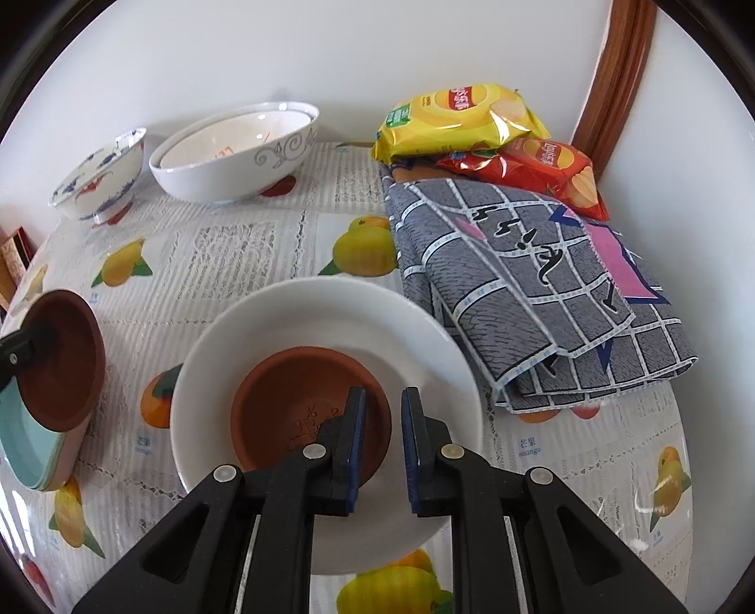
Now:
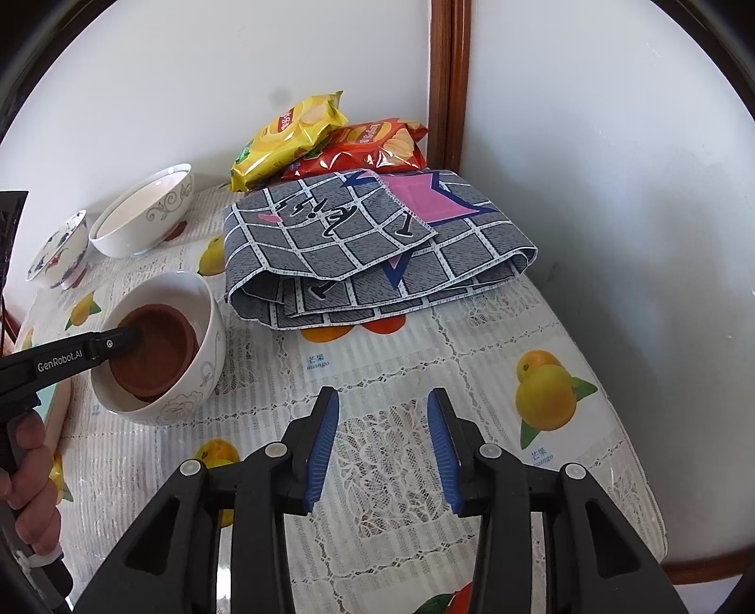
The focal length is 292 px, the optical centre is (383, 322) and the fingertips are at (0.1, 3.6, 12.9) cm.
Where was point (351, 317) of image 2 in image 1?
[567, 400]
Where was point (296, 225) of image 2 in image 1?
[505, 253]
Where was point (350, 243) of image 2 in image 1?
[568, 303]
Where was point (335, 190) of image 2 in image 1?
[544, 221]
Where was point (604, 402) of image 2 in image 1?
[690, 495]
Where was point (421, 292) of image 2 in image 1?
[623, 382]
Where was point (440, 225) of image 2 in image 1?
[633, 305]
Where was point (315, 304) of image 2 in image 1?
[550, 384]
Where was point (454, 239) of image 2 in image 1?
[645, 327]
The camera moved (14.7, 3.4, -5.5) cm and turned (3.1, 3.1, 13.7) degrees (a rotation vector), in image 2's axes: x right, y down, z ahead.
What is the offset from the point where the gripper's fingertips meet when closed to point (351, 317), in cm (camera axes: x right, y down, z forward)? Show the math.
Match in image 1: (567, 400)
Lens distortion: too large to triangulate
Depth by eye ≈ 22.1 cm
Right of the camera = (x - centre x) * depth / focal length = (351 - 383) * 22.1 / 292 = -2.4 cm
Down from the camera = (y - centre y) * depth / focal length = (317 - 322) * 22.1 / 292 = -0.4 cm
Offset = (right, down, depth) - fingertips = (-2.4, -0.4, 22.1) - (0.1, 3.6, 12.9) = (-2.5, -4.0, 9.2) cm
Would the fingertips close on that exact spot? no
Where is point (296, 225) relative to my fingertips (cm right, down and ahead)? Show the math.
Match in image 1: (505, 253)
Lens distortion: too large to triangulate
Depth by eye ≈ 25.7 cm
Right of the camera ≈ -8.3 cm
Down from the camera ≈ -9.1 cm
Offset = (right, down, depth) - fingertips = (-8.3, -9.1, 25.7) - (0.1, 3.6, 12.9) = (-8.4, -12.7, 12.8) cm
Would the fingertips close on that exact spot? no
